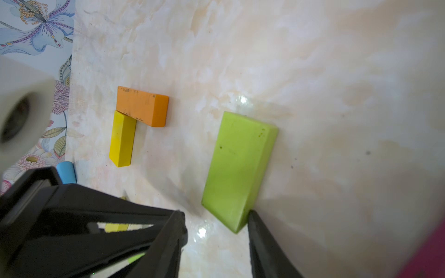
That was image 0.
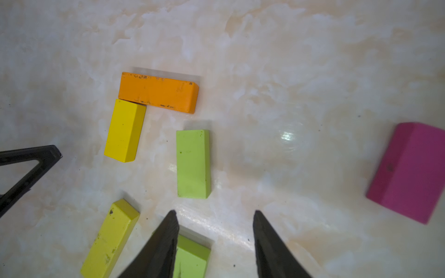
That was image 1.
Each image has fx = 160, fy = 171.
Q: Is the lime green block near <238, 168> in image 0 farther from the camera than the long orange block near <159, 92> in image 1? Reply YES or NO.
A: NO
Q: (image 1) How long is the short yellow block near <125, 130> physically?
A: 59 mm
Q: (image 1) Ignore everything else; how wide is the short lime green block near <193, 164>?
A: 32 mm
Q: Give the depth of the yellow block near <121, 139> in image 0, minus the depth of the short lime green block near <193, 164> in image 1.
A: 37 mm
